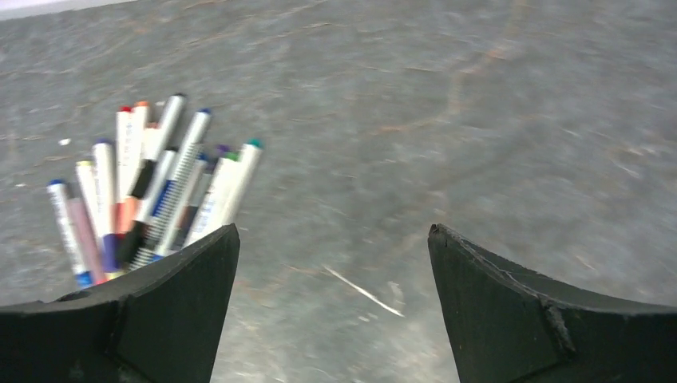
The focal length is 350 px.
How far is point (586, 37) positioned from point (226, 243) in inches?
13.88

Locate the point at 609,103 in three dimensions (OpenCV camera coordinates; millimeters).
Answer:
(230, -75, 288)

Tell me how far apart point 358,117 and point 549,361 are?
26.0 cm

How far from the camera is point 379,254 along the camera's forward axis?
27.6 centimetres

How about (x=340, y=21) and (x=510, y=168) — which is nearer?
(x=510, y=168)

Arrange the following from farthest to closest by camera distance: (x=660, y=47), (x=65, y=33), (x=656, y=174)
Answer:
(x=65, y=33), (x=660, y=47), (x=656, y=174)

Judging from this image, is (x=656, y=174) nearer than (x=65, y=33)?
Yes

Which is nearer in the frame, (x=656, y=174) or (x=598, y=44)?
(x=656, y=174)

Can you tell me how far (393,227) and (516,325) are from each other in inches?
8.03

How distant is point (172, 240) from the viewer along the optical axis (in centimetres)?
28.7

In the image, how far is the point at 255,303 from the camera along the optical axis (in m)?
0.28

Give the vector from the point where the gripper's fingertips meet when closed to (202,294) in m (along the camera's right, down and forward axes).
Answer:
(-0.040, 0.015, -0.043)

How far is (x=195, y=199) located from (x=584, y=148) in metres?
0.33

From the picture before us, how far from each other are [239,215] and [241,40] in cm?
17.2

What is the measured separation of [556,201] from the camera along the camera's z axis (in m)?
0.27

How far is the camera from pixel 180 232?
29.0cm

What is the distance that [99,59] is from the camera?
34.3cm

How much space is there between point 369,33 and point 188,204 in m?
0.23

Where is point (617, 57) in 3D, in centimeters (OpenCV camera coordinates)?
(24.4, -11.7, 29.7)

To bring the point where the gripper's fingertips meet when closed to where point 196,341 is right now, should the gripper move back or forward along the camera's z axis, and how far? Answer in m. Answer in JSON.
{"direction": "back", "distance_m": 0.047}

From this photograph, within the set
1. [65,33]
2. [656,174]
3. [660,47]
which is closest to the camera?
[656,174]

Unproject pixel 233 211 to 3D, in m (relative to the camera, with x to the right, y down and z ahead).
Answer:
(-0.088, 0.016, 0.294)

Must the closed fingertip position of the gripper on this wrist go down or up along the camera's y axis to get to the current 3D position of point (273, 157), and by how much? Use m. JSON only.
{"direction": "up", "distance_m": 0.047}

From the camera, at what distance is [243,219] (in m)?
0.29

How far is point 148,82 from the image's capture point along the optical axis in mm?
331

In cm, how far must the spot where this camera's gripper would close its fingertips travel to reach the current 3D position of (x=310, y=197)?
14.4

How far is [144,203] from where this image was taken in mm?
285
